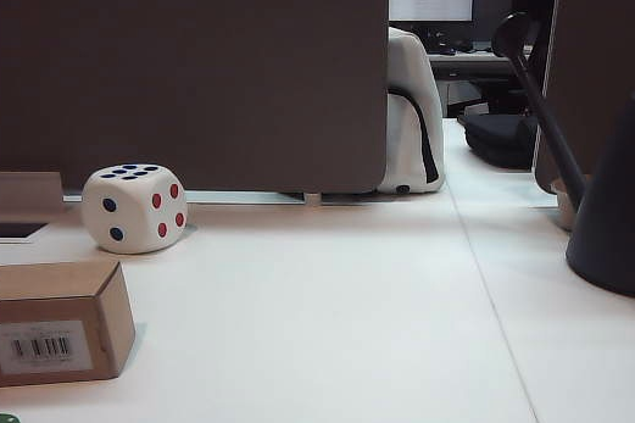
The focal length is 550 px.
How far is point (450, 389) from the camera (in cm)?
39.2
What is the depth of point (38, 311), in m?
0.37
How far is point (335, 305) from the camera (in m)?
0.50
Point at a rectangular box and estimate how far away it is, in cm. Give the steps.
Pixel: (56, 318)
Edge pixels: (54, 264), (59, 382)
Span in the image = sqrt((59 - 54)^2 + (382 - 264)^2) = 118 px
Real span ≈ 8.7 cm
Depth = focal length * real span / span in the image = 550 * 8.7 / 118 = 40.6 cm
